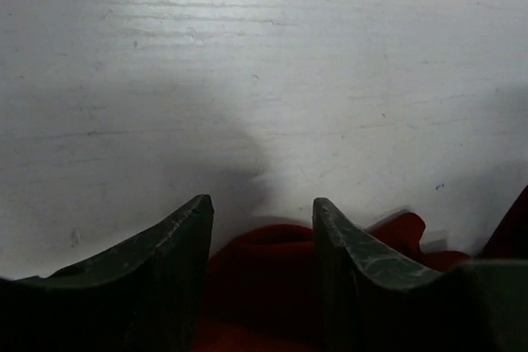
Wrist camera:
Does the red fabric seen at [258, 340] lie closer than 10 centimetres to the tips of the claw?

yes

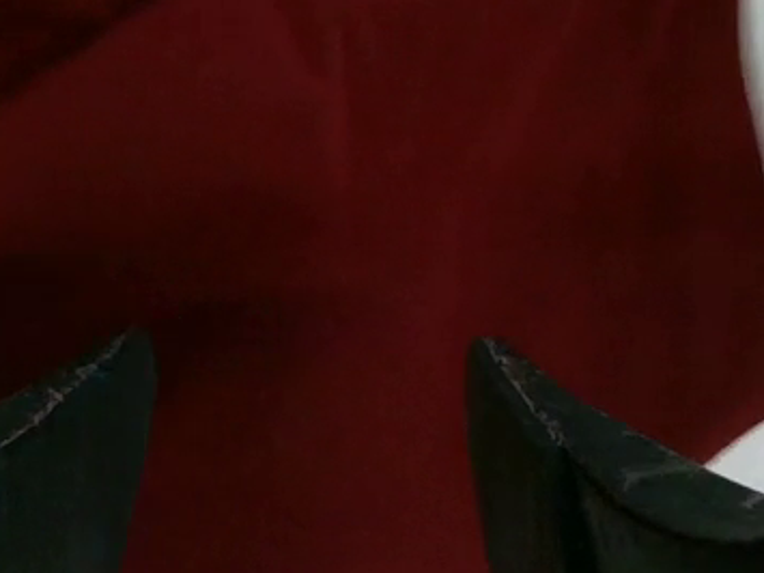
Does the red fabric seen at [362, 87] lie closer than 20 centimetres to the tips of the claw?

yes

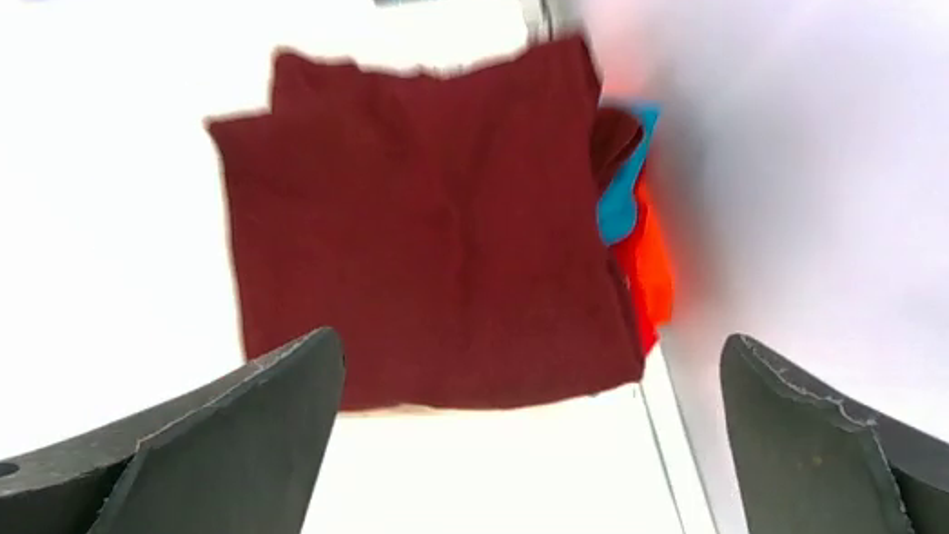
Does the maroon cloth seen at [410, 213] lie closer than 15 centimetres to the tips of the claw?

no

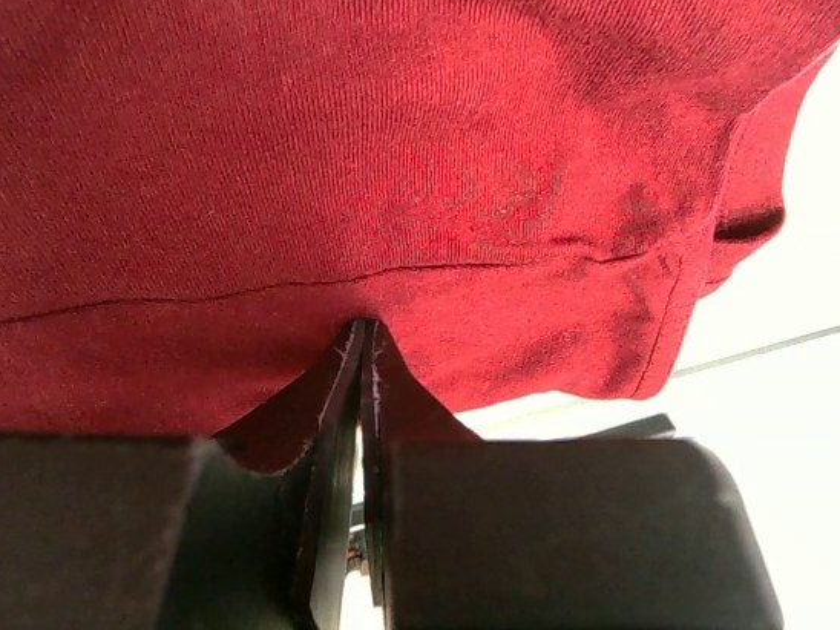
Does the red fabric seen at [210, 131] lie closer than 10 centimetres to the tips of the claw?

yes

